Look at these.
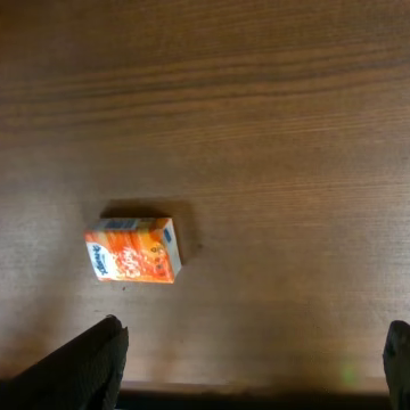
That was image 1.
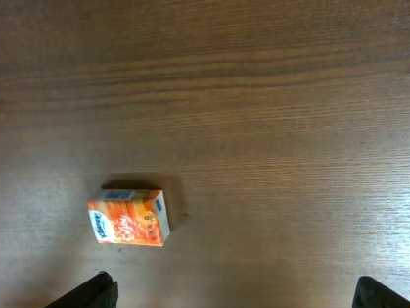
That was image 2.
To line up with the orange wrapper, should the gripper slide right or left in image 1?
left
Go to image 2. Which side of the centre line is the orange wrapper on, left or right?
left
